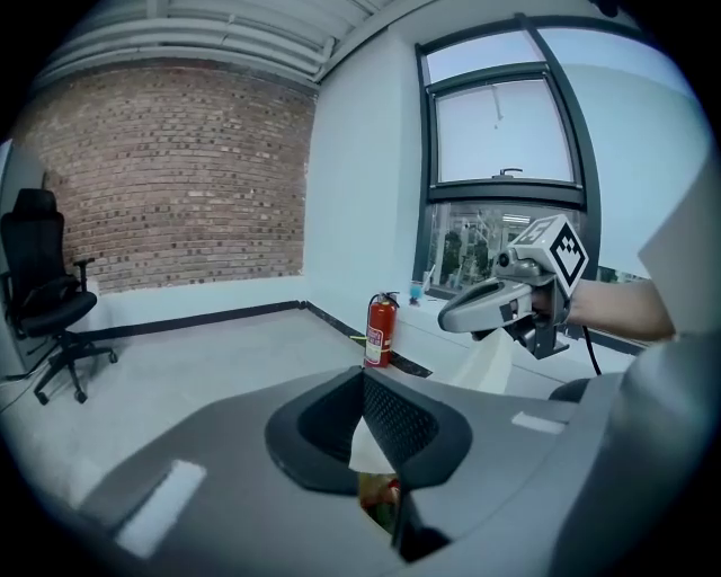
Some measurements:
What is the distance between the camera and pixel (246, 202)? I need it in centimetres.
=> about 126.4 cm
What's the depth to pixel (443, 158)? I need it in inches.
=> about 35.8 in
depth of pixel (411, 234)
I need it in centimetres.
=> about 100.0 cm
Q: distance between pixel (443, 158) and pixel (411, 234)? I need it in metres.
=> about 0.595 m
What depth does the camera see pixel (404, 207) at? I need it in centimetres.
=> about 90.1 cm
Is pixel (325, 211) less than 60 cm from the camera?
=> no
